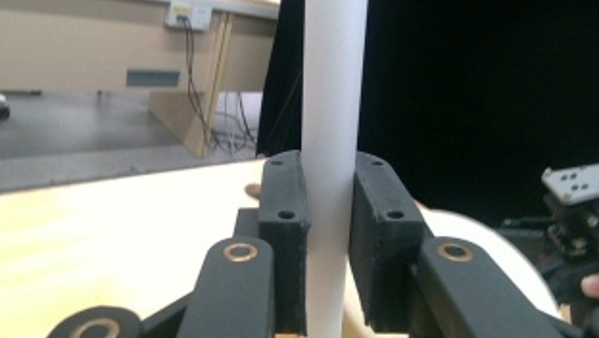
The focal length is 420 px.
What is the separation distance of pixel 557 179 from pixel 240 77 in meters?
1.615

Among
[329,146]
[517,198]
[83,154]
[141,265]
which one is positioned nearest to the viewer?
[329,146]

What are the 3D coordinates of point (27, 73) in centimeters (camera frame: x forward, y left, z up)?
(131.8, 89.3, 31.2)

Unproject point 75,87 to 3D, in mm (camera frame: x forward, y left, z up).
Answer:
(1436, 794, 290)

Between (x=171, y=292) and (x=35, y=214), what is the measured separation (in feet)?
0.598

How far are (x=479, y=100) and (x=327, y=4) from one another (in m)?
1.308

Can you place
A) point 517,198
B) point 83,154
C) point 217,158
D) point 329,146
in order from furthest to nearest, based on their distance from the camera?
point 217,158 > point 83,154 > point 517,198 > point 329,146

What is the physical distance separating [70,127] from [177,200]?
1600mm

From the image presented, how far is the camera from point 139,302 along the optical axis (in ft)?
1.215

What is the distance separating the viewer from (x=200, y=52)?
1.667 metres

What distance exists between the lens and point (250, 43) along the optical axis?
70.28 inches

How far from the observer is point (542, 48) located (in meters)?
1.121

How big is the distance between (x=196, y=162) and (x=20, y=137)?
0.728 metres

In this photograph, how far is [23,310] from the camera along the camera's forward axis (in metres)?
0.331

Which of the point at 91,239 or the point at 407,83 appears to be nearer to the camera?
the point at 91,239

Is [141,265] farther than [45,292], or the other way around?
[141,265]

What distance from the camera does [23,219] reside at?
0.422 m

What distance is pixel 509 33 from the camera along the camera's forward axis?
1.177m

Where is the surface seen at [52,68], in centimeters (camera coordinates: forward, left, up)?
(135.8, 83.2, 34.0)

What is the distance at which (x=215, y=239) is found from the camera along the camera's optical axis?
18.88 inches

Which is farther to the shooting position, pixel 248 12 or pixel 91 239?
pixel 248 12

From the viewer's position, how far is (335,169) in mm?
95

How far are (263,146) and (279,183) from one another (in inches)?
65.06
